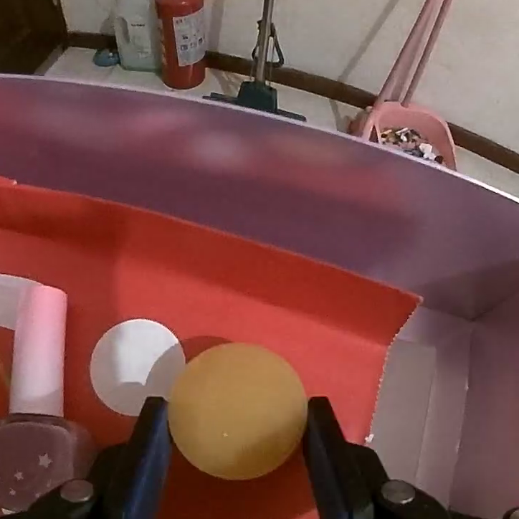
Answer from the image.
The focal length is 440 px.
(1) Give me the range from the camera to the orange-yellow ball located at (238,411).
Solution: ~10.9 centimetres
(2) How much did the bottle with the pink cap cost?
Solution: Can't tell from the photo.
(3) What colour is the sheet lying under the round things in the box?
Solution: Red.
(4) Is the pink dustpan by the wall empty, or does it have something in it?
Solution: It has a pile of small, mixed-coloured bits in it.
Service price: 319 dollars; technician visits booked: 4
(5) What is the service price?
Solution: 319 dollars.
